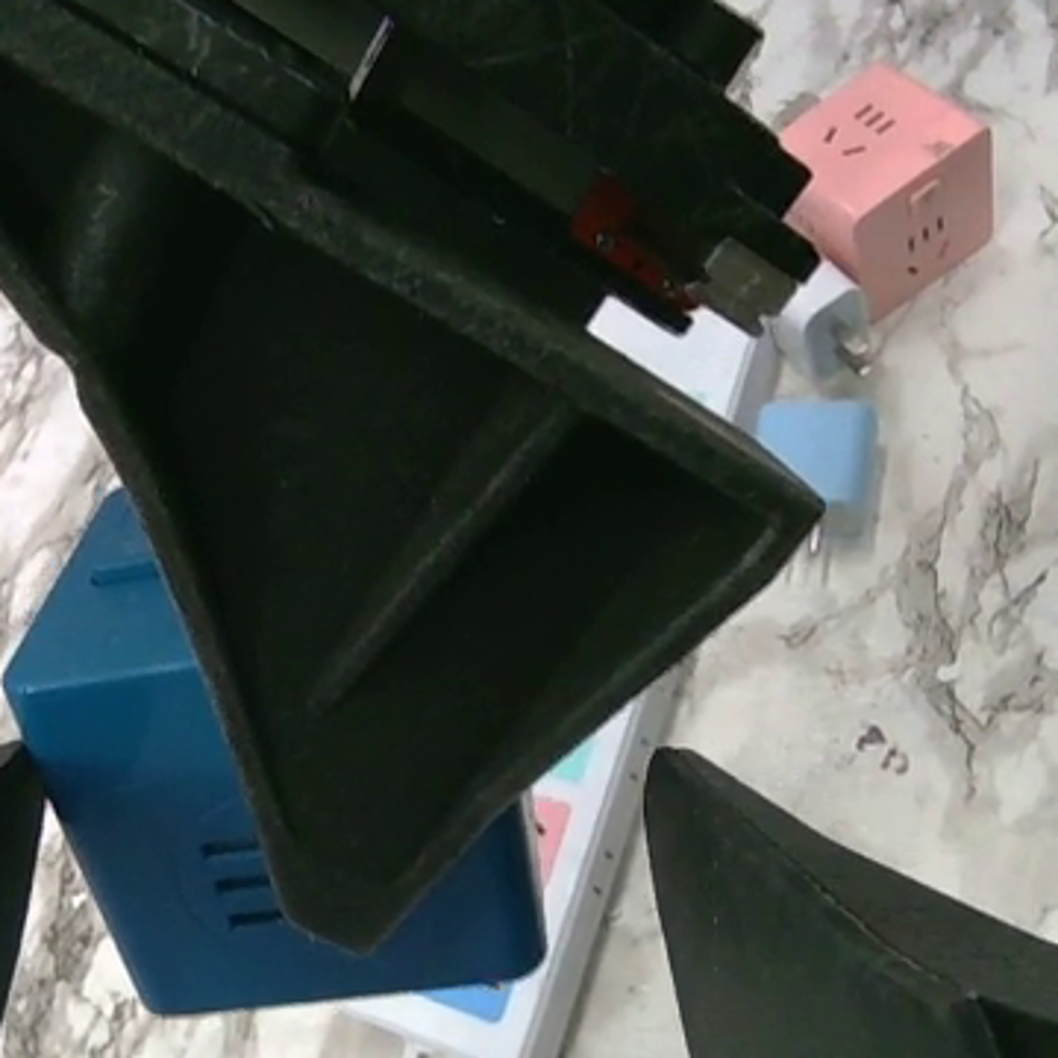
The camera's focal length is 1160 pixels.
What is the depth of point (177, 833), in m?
0.14
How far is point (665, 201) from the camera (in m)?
0.10
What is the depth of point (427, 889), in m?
0.14
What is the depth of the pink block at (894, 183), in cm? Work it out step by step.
Real span ≈ 8.1 cm
Opposite edges: (832, 97), (954, 266)
Span in pixels = √((954 − 832)² + (266 − 97)²) = 208 px
Depth = focal length × real span ÷ span in pixels = 1160 × 8.1 ÷ 208 = 45.2 cm
